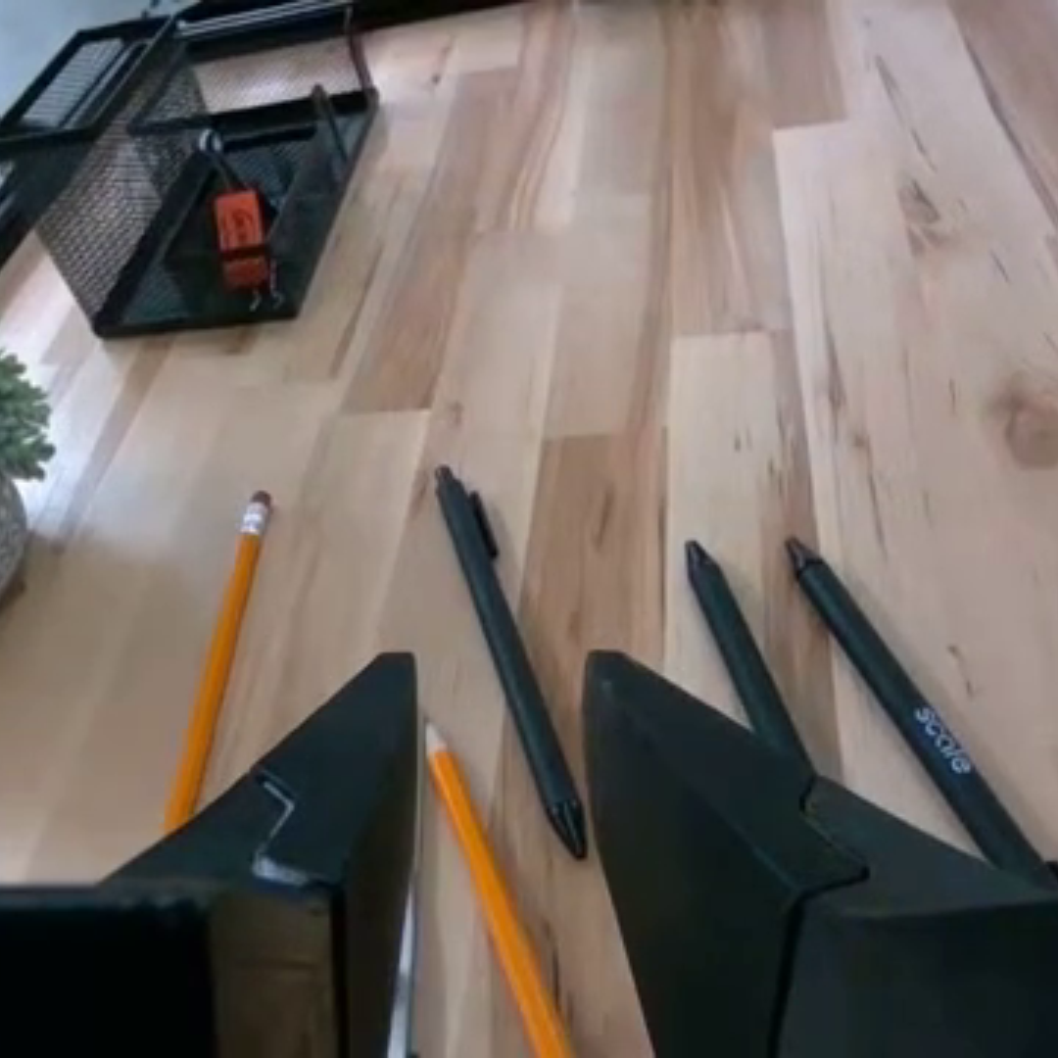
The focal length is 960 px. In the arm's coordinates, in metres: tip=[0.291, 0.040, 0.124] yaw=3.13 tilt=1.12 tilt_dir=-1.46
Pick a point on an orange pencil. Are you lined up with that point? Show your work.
Orange pencil: pixel (492, 897)
Spot straight below the gripper: (638, 1052)
Offset right in the picture ≈ -0.029 m
Offset up in the picture ≈ 0.035 m
Picture right, in the arm's axes = (cos(yaw), sin(yaw)) = (cos(3.13), sin(3.13)) = (-1.000, 0.012)
Picture up, in the arm's axes = (-sin(yaw), cos(yaw)) = (-0.012, -1.000)
Move = offset right × picture right + offset up × picture up = -0.029 × (-1.000, 0.012) + 0.035 × (-0.012, -1.000) = (0.029, -0.035) m
Target = tip + move = (0.291, 0.040) + (0.029, -0.035) = (0.320, 0.005) m
Distance to move = √(0.029² + (-0.035)²) = 0.045 m
Lined up (within 0.02 m)? 0.045 ≥ 0.02, so no
